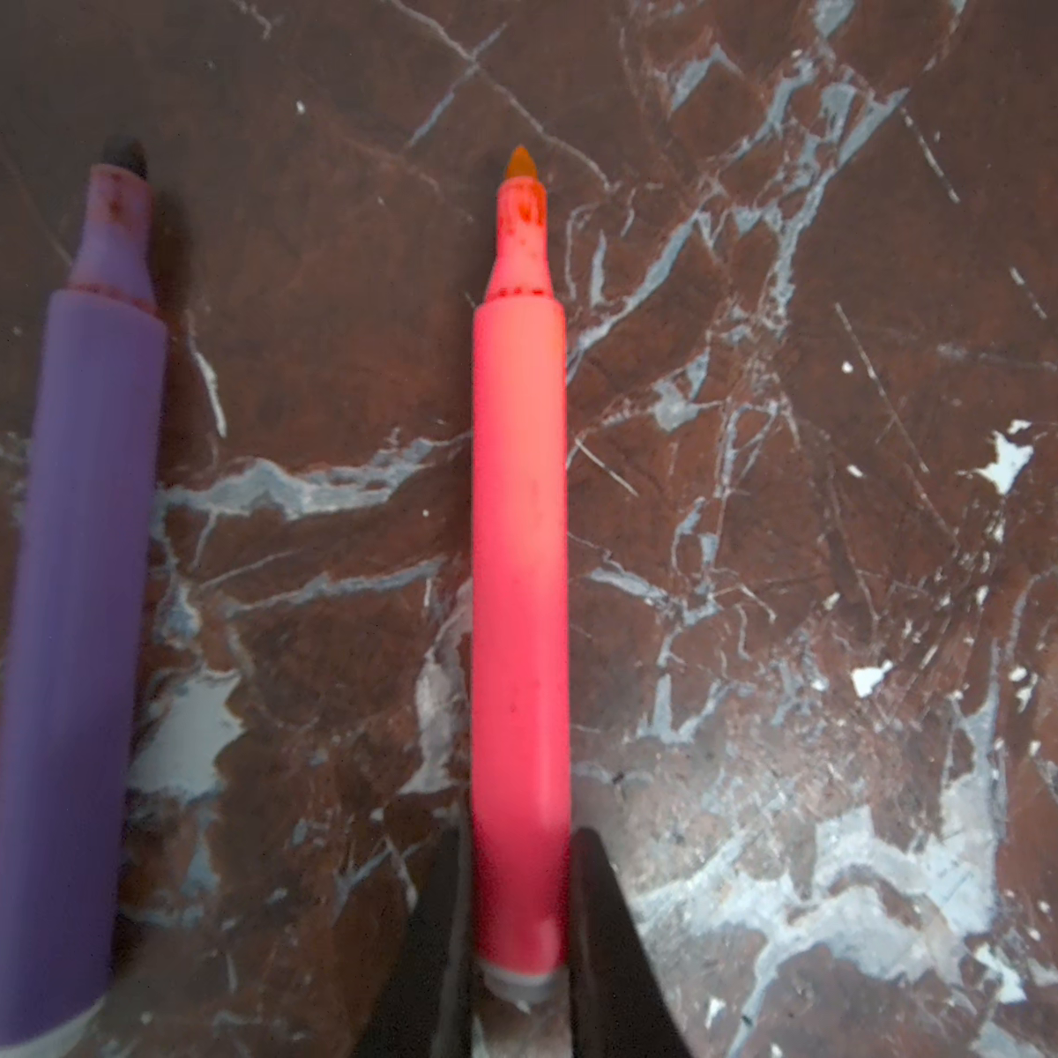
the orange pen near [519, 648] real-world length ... 4.6 inches
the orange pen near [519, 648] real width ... 0.6 inches
